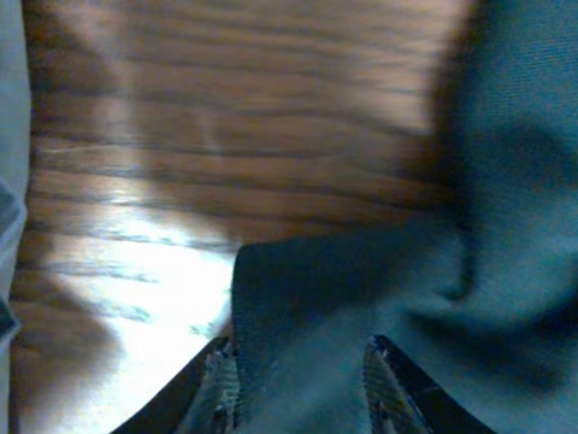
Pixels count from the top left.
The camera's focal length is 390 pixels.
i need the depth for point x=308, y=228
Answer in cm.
12.4
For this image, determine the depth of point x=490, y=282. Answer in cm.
12.3
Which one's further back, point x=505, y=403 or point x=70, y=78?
point x=505, y=403
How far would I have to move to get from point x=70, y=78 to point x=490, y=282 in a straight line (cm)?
13.7
